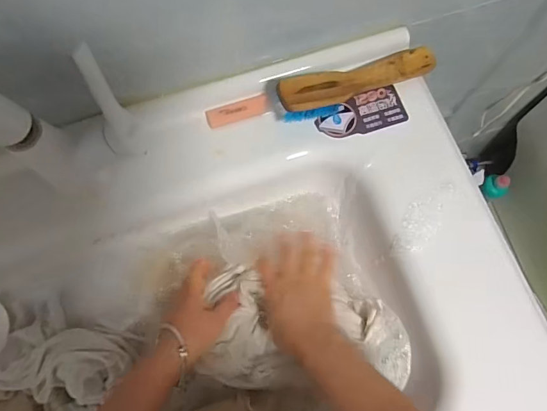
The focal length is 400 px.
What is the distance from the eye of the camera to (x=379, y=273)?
0.49m

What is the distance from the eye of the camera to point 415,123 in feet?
1.53

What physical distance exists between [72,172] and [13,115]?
11.0 centimetres

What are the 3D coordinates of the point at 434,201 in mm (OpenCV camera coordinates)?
(184, -6, 450)

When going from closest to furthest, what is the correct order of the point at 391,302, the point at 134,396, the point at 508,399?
1. the point at 134,396
2. the point at 508,399
3. the point at 391,302

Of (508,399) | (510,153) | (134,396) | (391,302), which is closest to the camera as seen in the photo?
(134,396)

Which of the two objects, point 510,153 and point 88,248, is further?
point 510,153

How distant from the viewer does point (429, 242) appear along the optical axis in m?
0.44

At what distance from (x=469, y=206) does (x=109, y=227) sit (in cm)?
41.8

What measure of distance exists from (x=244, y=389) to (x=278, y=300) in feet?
0.38

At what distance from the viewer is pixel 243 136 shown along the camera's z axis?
1.573ft

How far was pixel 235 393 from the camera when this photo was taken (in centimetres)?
48.6

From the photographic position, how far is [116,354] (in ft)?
1.54

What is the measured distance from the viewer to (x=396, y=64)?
1.555ft

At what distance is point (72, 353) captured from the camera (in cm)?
46.1

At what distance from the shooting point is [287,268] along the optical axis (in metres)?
0.50

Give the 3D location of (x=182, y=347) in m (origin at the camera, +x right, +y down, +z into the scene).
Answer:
(-0.089, 0.138, 0.412)

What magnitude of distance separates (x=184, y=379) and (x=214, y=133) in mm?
291

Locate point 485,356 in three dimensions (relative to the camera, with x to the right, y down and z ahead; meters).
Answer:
(0.220, 0.155, 0.418)

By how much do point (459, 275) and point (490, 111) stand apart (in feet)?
1.50

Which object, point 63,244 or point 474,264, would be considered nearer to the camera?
point 474,264

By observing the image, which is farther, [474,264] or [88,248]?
[88,248]

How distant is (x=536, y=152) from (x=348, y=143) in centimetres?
79.6
